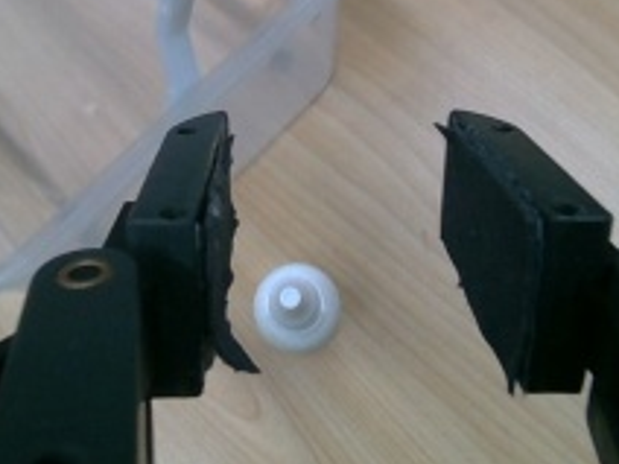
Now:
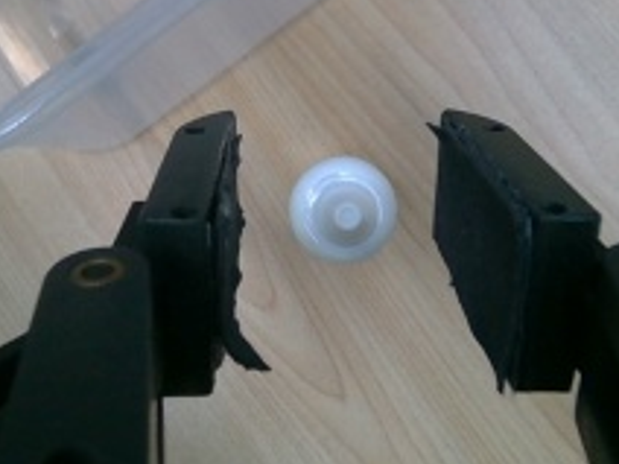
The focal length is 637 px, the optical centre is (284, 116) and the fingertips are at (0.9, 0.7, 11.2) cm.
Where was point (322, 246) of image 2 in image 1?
[284, 336]
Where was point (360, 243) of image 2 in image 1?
[312, 327]
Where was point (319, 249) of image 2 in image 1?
[281, 339]
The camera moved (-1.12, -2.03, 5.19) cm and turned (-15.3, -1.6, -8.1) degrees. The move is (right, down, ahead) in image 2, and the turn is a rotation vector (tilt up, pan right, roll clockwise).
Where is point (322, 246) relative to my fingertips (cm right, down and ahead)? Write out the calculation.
Same point in image 1: (284, 336)
Lens distortion: small
With the camera's turn undone = (284, 336) rotated by (15.3, 1.6, 8.1) degrees = (284, 157)
Disparity in y = 157 − 246 = -89 px
Pixels from centre = 157 − 116 = 41 px
Depth = (focal length × move down − pixels from centre × move ahead) ÷ disparity = (637 × (-2.03) − 41 × 5.19) ÷ (-89) = (-1293.11 − 212.79) ÷ (-89) = -1505.9 ÷ (-89) = 16.9 cm
Right of the camera = (x − centre x) × depth ÷ focal length = (322 − 284) × 16.9 ÷ 637 = 1.0 cm
Down from the camera = (y − centre y) × depth ÷ focal length = (246 − 116) × 16.9 ÷ 637 = 3.4 cm
From the fingertips = (right, down, depth) − fingertips = (1.0, 3.4, 16.9) − (0.9, 0.7, 11.2) = (0.1, 2.7, 5.7) cm
Is that point where the fingertips would close? no
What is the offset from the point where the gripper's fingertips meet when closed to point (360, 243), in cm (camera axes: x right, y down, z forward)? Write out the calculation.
Same point in image 1: (312, 327)
Lens distortion: small
With the camera's turn undone = (312, 327) rotated by (15.3, 1.6, 8.1) degrees = (311, 153)
Disparity in y = 153 − 243 = -90 px
Pixels from centre = 153 − 116 = 37 px
Depth = (focal length × move down − pixels from centre × move ahead) ÷ disparity = (637 × (-2.03) − 37 × 5.19) ÷ (-90) = (-1293.11 − 192.03) ÷ (-90) = -1485.14 ÷ (-90) = 16.5 cm
Right of the camera = (x − centre x) × depth ÷ focal length = (360 − 284) × 16.5 ÷ 637 = 2.0 cm
Down from the camera = (y − centre y) × depth ÷ focal length = (243 − 116) × 16.5 ÷ 637 = 3.3 cm
From the fingertips = (right, down, depth) − fingertips = (2.0, 3.3, 16.5) − (0.9, 0.7, 11.2) = (1.1, 2.6, 5.3) cm
Is that point where the fingertips would close? no
